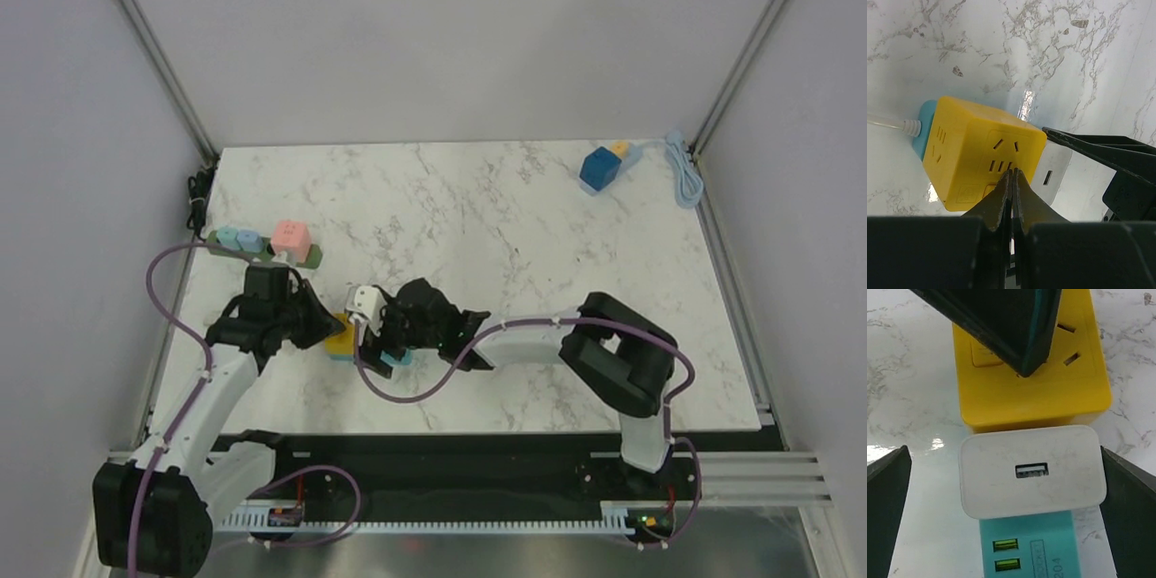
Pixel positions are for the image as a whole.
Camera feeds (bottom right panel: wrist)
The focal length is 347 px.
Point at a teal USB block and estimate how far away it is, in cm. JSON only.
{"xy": [1033, 574], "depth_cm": 17.1}
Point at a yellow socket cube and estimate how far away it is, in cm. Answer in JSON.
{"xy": [1033, 397], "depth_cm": 13.2}
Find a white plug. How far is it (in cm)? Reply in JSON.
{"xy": [1033, 479], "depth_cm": 12.9}
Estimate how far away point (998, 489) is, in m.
0.127
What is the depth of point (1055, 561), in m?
0.173
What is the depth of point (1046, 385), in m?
0.133
